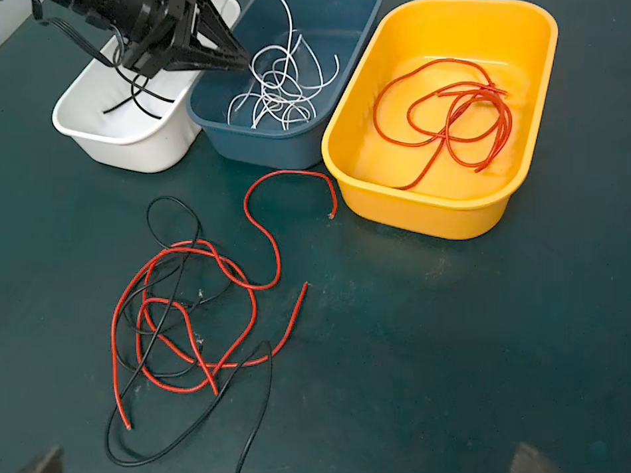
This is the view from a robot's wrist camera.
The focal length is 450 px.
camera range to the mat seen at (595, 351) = 0.327 m
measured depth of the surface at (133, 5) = 0.337 m
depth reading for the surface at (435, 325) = 0.356 m
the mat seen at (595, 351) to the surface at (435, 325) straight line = 0.106 m
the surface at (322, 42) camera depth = 0.565 m
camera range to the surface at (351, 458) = 0.317 m
